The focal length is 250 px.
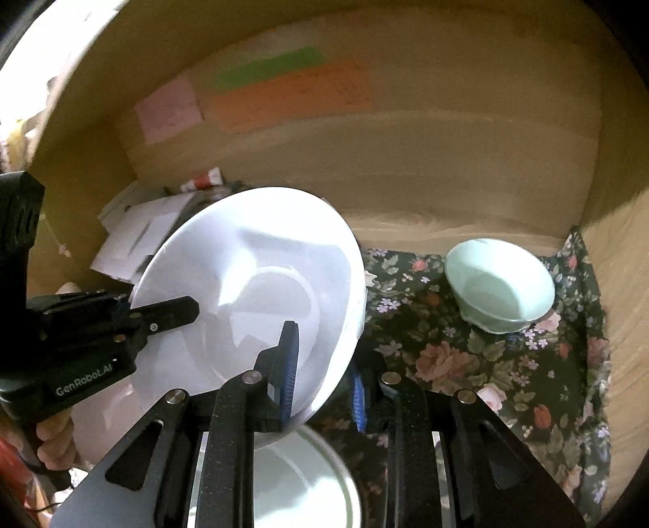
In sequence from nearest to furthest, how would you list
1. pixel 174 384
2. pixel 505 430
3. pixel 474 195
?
pixel 505 430, pixel 174 384, pixel 474 195

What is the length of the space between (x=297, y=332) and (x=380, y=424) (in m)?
0.06

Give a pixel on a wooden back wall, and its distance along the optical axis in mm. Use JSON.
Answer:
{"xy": [405, 182], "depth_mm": 315}

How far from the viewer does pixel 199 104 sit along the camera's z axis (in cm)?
29.5

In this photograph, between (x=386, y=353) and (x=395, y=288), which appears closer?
(x=386, y=353)

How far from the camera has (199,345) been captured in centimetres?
15.0

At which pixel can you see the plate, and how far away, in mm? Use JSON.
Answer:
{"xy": [243, 293], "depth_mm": 165}

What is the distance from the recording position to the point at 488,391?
20.1 centimetres

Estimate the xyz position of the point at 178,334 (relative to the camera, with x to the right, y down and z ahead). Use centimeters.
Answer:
(-9.3, 4.3, 14.6)

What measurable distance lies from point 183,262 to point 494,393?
0.32m

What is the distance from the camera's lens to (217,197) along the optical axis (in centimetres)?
35.2

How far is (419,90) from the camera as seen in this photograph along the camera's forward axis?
21.9 centimetres

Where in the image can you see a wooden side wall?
(620, 284)

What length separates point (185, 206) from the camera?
328 mm

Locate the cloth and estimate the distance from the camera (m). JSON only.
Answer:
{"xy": [466, 365], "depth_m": 0.231}

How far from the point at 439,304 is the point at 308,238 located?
240 millimetres

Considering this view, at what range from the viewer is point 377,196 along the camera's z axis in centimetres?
34.4

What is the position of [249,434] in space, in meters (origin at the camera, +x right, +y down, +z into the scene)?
(-0.018, 0.045, 0.056)

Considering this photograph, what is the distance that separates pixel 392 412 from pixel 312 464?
0.618 feet

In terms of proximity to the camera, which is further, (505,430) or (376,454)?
(376,454)

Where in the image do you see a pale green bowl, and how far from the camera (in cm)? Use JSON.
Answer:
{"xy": [499, 284], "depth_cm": 29.4}

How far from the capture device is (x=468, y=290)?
1.006 feet
